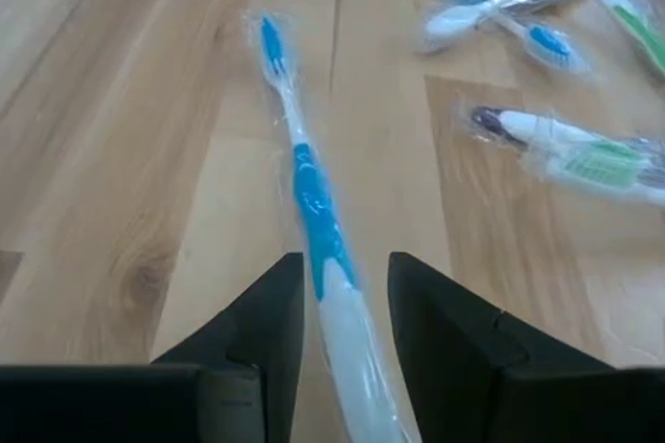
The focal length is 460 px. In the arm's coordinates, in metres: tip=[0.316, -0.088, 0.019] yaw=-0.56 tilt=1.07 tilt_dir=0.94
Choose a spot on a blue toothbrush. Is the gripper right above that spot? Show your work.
Blue toothbrush: at (347, 324)
Where the gripper would land: (337, 317)
Error right in the picture: about 0.002 m
Error up in the picture: about -0.002 m
Picture right, in the arm's axes = (cos(yaw), sin(yaw)) = (cos(-0.56), sin(-0.56)) = (0.847, -0.531)
Picture up, in the arm's axes = (-sin(yaw), cos(yaw)) = (0.531, 0.847)
Move = error right * picture right + error up * picture up = 0.002 * (0.847, -0.531) + (-0.002) * (0.531, 0.847) = (0.001, -0.003) m
Target = tip + move = (0.316, -0.088) + (0.001, -0.003) = (0.317, -0.091) m
Distance to move = sqrt(0.001^2 + (-0.003)^2) = 0.003 m
Lined up (within 0.02 m)? 0.003 < 0.02, so yes
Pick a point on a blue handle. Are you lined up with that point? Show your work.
Blue handle: at (310, 183)
Where the gripper would land: (337, 317)
Error right in the picture: about -0.008 m
Error up in the picture: about 0.048 m
Picture right, in the arm's axes = (cos(yaw), sin(yaw)) = (cos(-0.56), sin(-0.56)) = (0.847, -0.531)
Picture up, in the arm's axes = (-sin(yaw), cos(yaw)) = (0.531, 0.847)
Move = error right * picture right + error up * picture up = -0.008 * (0.847, -0.531) + 0.048 * (0.531, 0.847) = (0.019, 0.045) m
Target = tip + move = (0.316, -0.088) + (0.019, 0.045) = (0.335, -0.043) m
Distance to move = sqrt(0.019^2 + 0.045^2) = 0.049 m
Lined up (within 0.02 m)? 0.049 >= 0.02, so no
